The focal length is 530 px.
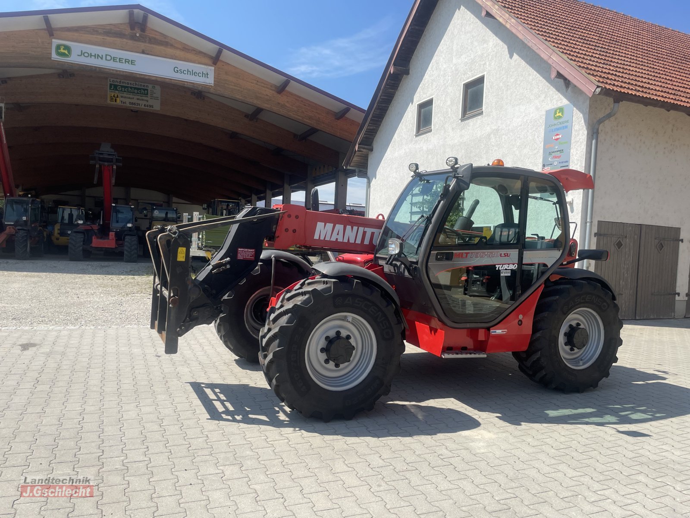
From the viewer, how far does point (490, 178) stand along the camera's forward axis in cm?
529

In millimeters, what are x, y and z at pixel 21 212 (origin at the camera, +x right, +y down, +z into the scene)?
(-12646, -1814, 20875)

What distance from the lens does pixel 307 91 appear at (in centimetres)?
1862

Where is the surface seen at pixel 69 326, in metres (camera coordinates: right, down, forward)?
(-4.19, 1.03, 8.12)

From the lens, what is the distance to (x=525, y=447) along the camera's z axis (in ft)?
13.5

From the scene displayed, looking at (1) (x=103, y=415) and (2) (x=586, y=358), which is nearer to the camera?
(1) (x=103, y=415)

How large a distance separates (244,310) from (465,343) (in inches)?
99.5

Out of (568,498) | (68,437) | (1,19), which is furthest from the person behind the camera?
(1,19)

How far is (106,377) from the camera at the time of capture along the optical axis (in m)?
5.58

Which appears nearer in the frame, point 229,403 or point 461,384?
point 229,403

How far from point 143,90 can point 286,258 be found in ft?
54.2

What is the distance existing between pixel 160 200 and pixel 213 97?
3004 cm

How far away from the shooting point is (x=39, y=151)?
29.6 m

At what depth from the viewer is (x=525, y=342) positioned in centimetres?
551

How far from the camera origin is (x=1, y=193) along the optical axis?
33.6 meters

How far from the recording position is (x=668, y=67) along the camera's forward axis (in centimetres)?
1156

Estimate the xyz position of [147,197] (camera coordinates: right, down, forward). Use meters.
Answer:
(-17.65, -5.50, 47.72)

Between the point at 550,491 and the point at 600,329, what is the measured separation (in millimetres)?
2867

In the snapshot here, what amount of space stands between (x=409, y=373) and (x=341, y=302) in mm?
2012

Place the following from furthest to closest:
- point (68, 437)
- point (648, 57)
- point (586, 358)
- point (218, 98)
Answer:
1. point (218, 98)
2. point (648, 57)
3. point (586, 358)
4. point (68, 437)

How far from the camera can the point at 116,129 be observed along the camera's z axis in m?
26.4

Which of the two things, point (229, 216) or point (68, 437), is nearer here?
point (68, 437)

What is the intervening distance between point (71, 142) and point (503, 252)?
2781cm
